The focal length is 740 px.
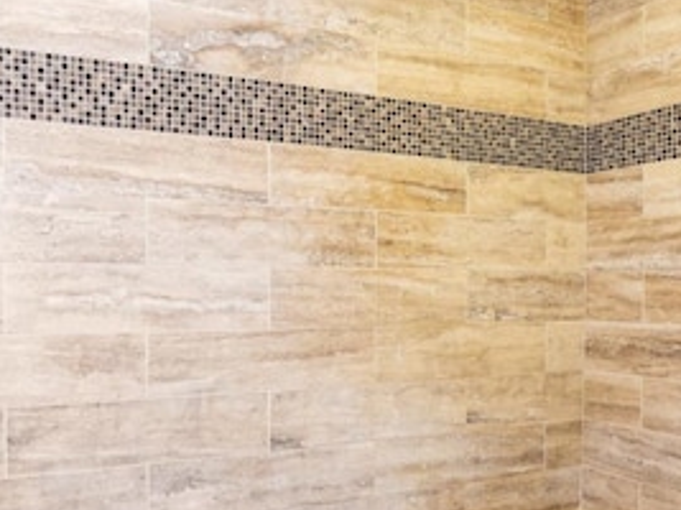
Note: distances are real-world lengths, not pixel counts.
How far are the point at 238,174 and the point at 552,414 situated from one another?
4.55ft

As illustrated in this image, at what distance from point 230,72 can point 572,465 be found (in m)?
1.77

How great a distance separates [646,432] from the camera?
2.48 m

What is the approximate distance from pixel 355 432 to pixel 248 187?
79 cm

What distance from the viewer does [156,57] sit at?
1980mm

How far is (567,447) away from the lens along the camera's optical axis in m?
2.64

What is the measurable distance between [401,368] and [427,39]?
3.40 feet

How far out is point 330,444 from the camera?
7.11 ft

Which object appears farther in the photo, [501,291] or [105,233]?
[501,291]

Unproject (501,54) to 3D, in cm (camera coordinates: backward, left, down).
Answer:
(-257, -52, -66)

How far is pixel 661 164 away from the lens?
2.49 meters

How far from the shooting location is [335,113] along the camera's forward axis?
2.23m

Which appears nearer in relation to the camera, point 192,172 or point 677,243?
point 192,172

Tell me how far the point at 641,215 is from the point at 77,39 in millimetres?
1829

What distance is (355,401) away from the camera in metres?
2.21

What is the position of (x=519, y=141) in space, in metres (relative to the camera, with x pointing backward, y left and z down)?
(-2.59, -0.59, -0.37)

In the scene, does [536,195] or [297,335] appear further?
[536,195]

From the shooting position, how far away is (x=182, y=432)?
1952 millimetres

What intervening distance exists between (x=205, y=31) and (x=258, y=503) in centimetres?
132

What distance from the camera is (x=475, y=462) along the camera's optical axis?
2.42 meters

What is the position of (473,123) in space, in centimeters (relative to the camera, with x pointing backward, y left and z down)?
(-249, -42, -42)
